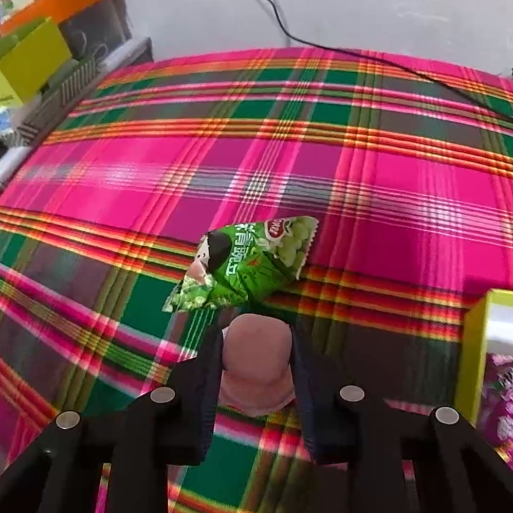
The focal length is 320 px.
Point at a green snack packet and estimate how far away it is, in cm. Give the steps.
Pixel: (239, 264)
Endpoints: (235, 224), (245, 302)
Size in pixels = √((245 - 235)² + (302 - 224)²) = 79 px
Real size ≈ 4.1 cm
Distance = focal length · real size / size in pixels = 320 · 4.1 / 79 = 16.6 cm
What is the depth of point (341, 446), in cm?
6.6
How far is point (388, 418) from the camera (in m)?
0.066
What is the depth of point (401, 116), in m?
0.244
